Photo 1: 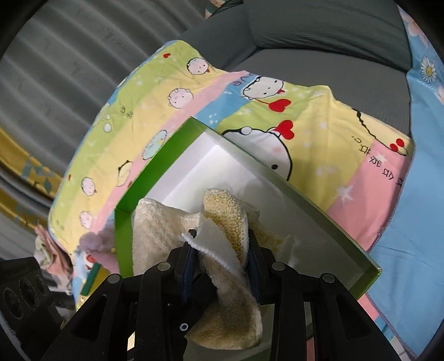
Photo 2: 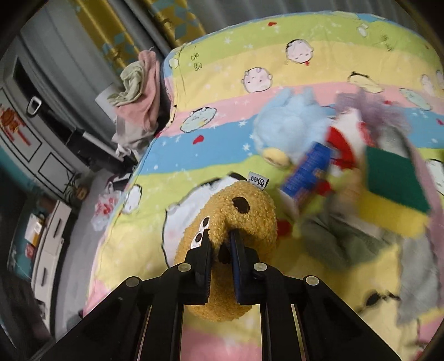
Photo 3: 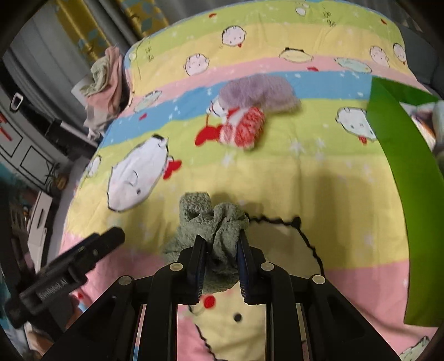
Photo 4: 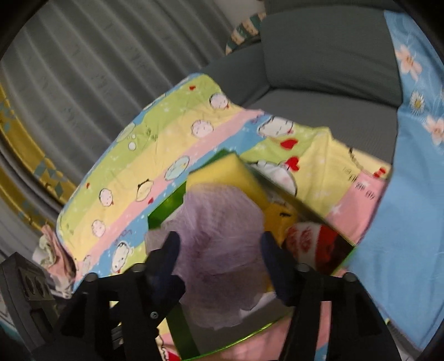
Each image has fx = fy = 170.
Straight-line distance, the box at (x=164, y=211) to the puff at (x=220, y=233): 216 mm.
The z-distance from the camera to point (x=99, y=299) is 49 mm.
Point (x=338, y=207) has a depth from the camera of 206 mm.
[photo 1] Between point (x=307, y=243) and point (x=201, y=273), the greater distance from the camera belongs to point (x=307, y=243).
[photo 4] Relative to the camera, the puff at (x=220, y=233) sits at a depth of 134 mm.
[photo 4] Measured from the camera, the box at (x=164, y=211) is 320 mm away.
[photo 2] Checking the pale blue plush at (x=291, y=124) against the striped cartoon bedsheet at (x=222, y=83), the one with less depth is the pale blue plush.
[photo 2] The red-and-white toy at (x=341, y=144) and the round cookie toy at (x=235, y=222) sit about 134 mm from each other.
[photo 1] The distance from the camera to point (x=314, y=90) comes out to 217 mm.
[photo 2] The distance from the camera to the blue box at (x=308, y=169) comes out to 144 mm.
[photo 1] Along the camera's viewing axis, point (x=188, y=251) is 93 mm out.
